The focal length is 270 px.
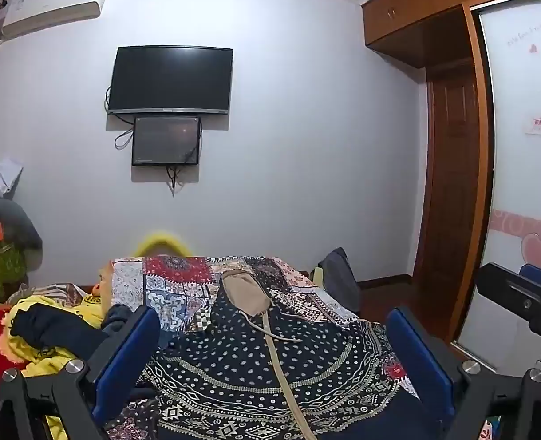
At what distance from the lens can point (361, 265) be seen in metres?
2.093

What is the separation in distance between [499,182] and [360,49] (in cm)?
149.6

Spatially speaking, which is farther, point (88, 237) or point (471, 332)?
point (88, 237)

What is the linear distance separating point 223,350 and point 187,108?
4.356 feet

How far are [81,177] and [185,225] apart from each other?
72.2 cm

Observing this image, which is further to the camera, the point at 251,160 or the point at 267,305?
the point at 251,160

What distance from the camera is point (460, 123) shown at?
1680 millimetres

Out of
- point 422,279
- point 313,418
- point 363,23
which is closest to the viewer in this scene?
point 313,418

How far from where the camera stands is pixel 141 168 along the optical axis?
144.0 centimetres

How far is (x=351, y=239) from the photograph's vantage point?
200.9cm

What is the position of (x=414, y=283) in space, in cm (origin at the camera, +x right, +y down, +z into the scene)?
(131.5, 56.7, 219.9)

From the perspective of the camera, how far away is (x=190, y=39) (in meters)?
1.388

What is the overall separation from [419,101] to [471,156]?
2.472 feet

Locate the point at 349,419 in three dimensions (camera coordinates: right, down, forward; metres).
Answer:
(0.116, 0.293, 0.313)

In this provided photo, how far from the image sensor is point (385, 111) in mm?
1944

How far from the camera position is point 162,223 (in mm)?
1534

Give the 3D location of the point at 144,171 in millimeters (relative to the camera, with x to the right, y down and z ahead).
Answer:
(-727, -290, 1450)

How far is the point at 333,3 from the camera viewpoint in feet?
5.390

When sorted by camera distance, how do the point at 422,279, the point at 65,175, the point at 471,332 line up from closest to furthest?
1. the point at 471,332
2. the point at 65,175
3. the point at 422,279

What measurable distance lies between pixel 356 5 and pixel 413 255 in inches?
89.96

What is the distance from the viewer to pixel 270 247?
179.3 centimetres

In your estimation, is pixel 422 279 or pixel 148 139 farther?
pixel 422 279

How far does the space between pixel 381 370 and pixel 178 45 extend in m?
1.780
